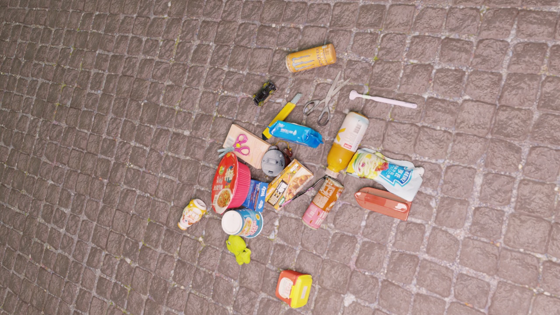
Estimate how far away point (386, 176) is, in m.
1.04
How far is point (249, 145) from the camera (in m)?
1.26
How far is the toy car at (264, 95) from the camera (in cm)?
127.5
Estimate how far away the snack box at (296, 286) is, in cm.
112.7
